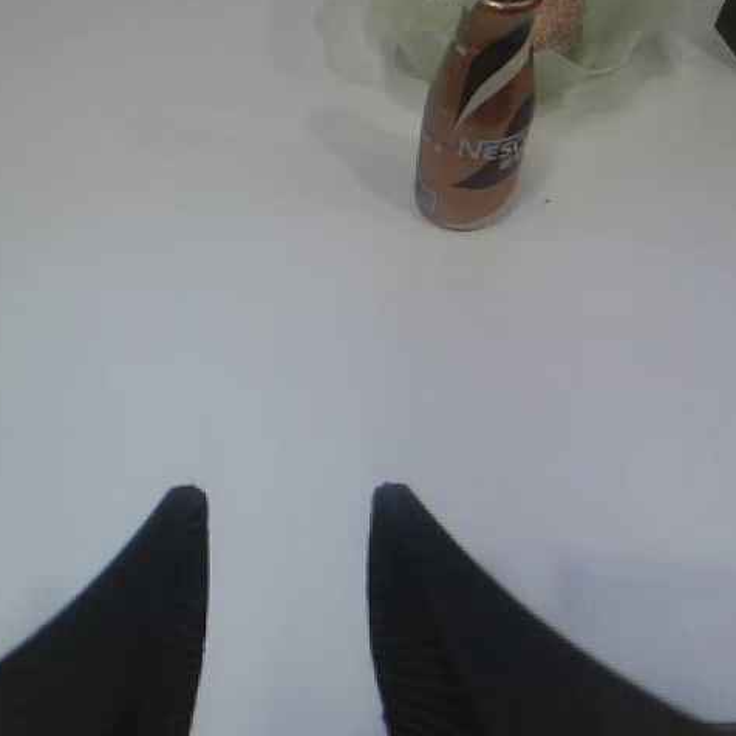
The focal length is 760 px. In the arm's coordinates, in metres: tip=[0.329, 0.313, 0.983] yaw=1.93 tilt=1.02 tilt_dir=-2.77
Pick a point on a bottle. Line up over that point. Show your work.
Bottle: at (481, 95)
Where the gripper would land: below the picture
Offset right in the picture ≈ 0.099 m
Offset up in the picture ≈ 0.286 m
Picture right, in the arm's axes = (cos(yaw), sin(yaw)) = (cos(1.93), sin(1.93)) = (-0.352, 0.936)
Picture up, in the arm's axes = (-sin(yaw), cos(yaw)) = (-0.936, -0.352)
Move = offset right × picture right + offset up × picture up = 0.099 × (-0.352, 0.936) + 0.286 × (-0.936, -0.352) = (-0.303, -0.008) m
New position = tip + move = (0.329, 0.313) + (-0.303, -0.008) = (0.026, 0.305) m
Length of the move = √((-0.303)² + (-0.008)²) = 0.303 m
Lined up already (within 0.02 m)? 0.303 ≥ 0.02, so no
